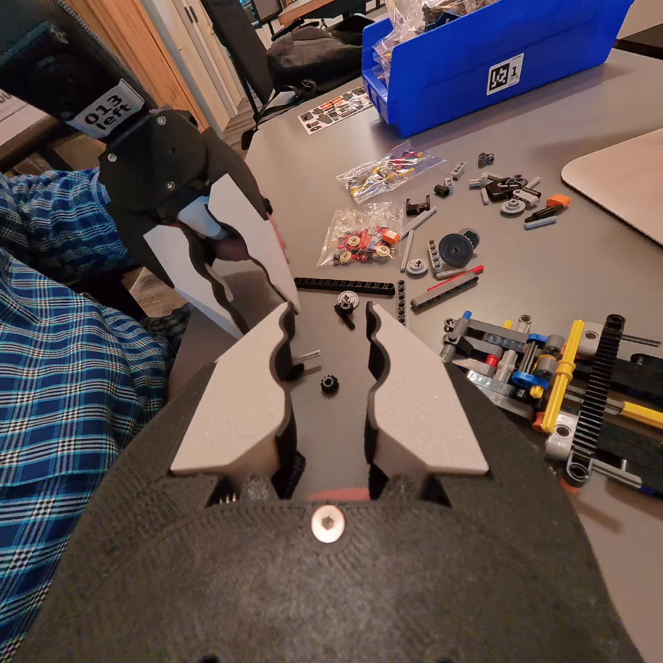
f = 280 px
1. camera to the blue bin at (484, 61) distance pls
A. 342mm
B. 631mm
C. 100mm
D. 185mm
A.
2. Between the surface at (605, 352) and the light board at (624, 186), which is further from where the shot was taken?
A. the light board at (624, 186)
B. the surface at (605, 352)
A.
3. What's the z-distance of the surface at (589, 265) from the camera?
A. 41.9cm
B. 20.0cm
B.
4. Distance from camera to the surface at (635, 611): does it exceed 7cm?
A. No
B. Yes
B.
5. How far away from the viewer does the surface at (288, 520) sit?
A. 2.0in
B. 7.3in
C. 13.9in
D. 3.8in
A.
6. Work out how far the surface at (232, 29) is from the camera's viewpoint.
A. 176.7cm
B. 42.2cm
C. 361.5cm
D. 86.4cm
D.
